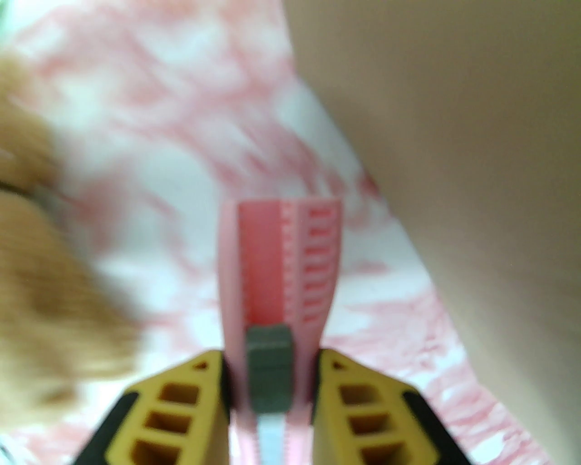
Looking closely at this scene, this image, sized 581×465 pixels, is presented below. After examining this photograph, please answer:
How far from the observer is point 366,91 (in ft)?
0.28

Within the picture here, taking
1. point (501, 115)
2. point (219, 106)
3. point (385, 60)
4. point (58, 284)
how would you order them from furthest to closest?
point (219, 106)
point (58, 284)
point (385, 60)
point (501, 115)

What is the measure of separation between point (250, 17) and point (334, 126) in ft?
0.31

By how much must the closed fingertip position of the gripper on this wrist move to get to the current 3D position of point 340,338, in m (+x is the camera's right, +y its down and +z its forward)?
(0.034, 0.015, 0.058)

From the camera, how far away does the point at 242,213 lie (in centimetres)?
7.5

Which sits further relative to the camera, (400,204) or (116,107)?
(116,107)

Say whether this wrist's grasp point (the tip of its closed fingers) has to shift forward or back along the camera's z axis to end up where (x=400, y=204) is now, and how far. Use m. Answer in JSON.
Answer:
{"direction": "forward", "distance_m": 0.035}

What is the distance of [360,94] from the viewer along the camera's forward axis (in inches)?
3.62

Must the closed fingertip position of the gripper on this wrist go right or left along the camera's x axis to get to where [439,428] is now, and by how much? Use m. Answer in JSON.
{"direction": "right", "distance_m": 0.032}

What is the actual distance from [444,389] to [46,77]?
39.0 centimetres

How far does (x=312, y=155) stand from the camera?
0.15 m

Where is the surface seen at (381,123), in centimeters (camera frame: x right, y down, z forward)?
(3.6, -3.1, 9.2)

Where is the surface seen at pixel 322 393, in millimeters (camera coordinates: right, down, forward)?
(12, 42, 63)

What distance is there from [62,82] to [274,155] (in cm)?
19.5

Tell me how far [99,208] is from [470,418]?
289 millimetres

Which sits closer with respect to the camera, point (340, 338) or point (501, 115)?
point (501, 115)

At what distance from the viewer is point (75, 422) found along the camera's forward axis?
17.2cm

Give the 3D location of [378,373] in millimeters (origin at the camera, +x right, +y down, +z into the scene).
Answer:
(29, 42, 70)

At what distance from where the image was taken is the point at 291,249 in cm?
7.6

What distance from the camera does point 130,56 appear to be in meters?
0.17

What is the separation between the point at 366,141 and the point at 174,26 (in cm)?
15.5

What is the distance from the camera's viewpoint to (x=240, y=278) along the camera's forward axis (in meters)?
0.08

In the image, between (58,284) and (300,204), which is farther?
(58,284)

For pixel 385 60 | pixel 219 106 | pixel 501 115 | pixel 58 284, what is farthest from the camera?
pixel 219 106

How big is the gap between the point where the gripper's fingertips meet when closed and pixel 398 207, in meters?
0.09

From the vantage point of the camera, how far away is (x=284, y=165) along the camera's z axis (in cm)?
15.5

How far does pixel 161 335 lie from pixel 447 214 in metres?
0.16
